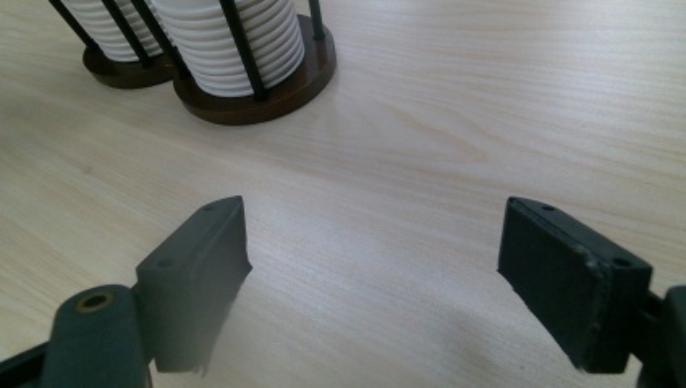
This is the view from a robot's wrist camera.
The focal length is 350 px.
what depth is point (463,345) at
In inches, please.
I'd estimate 4.9 inches.
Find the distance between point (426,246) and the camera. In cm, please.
The camera is 14.8 centimeters from point (426,246).
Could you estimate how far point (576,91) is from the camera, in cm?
I'd say 18.7 centimeters.
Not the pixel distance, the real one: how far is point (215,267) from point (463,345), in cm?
It's about 9.4 centimeters.
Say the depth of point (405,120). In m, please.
Approximately 0.192 meters.
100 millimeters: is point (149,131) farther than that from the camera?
Yes
